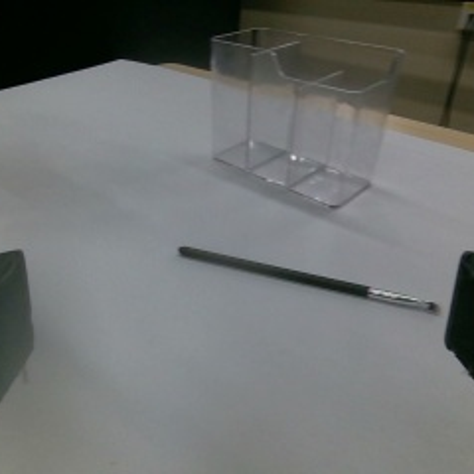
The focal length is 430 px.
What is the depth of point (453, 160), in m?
0.370
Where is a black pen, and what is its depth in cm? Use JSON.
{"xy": [352, 289], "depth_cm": 23.9}
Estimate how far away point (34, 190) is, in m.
0.344
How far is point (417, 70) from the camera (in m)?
1.338
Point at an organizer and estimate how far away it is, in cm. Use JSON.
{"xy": [303, 83], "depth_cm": 28.3}
